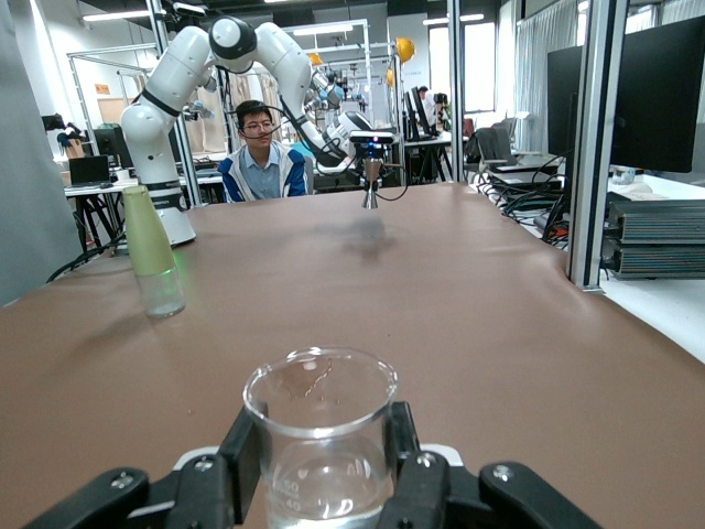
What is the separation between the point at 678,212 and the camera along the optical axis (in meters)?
0.739

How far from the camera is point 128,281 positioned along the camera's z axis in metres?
1.012

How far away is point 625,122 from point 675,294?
0.548m

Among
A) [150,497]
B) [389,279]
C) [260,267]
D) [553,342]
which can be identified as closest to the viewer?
[150,497]

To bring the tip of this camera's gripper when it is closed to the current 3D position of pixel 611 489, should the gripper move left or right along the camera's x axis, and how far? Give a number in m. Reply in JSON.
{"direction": "right", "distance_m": 0.230}

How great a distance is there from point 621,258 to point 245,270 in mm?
782

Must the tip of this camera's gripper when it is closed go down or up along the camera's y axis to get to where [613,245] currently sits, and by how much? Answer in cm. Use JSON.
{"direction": "up", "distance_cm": 10.0}

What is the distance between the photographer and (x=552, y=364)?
0.540 metres

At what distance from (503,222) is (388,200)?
54.6 centimetres

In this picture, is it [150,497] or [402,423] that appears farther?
[402,423]

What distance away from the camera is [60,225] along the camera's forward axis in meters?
1.896

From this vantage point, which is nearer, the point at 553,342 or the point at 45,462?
the point at 45,462

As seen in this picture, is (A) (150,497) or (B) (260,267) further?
(B) (260,267)

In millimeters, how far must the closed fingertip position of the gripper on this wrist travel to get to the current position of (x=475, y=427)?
334

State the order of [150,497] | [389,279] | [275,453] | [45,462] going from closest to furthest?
[150,497] → [275,453] → [45,462] → [389,279]

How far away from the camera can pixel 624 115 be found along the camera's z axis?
1052 mm

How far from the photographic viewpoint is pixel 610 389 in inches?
18.96

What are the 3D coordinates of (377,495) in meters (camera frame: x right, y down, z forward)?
(0.007, 0.076, 0.140)

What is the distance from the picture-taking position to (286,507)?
0.136 metres

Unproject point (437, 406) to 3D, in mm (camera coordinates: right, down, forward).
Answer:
(95, 159, 486)

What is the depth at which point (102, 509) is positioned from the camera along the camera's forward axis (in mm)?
96

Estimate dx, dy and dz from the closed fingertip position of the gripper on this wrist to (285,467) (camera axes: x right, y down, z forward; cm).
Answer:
(-1.1, 0.4, -2.9)

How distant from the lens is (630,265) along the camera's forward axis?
2.547 ft

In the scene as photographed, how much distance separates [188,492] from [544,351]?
55.4 centimetres

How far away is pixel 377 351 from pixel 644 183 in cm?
139.5

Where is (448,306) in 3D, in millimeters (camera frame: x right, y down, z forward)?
(159, 69, 722)

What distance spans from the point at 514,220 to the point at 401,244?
357 mm
